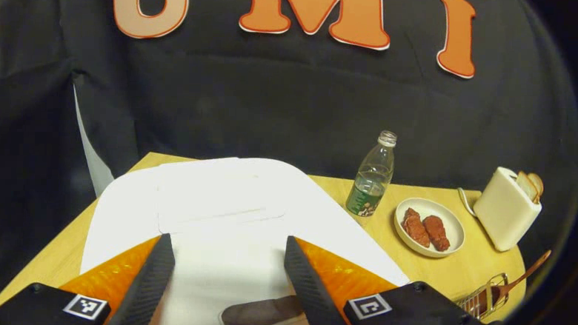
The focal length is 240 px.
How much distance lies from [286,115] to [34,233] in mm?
932

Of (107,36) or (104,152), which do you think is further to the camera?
(104,152)

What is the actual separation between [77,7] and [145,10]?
0.296 meters

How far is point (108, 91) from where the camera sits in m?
0.559

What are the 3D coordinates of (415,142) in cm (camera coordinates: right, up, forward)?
(35.3, 5.5, 58.5)

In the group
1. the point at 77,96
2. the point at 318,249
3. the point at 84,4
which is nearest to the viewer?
the point at 318,249

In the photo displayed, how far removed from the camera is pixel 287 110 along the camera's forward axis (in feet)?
1.764

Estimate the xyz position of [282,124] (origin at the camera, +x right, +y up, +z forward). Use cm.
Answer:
(-1.3, 10.2, 55.9)

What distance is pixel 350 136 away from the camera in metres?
0.569

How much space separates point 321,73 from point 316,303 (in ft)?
1.622

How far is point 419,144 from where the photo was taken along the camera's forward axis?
58.9cm

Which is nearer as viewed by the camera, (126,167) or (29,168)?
(29,168)

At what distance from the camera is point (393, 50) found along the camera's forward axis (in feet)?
1.472

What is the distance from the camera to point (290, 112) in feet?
1.770

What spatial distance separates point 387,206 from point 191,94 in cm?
58.0

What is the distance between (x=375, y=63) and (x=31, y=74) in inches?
36.54

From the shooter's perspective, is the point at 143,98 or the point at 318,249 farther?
the point at 143,98

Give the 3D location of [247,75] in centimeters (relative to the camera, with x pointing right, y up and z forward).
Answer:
(-8.5, 22.3, 49.8)

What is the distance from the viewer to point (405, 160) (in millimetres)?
614

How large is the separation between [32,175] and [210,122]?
24.15 inches

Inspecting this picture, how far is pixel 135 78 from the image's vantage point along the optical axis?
52.0 centimetres

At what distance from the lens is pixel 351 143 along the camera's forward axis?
58.2cm

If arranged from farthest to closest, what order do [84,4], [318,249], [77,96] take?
[77,96], [84,4], [318,249]
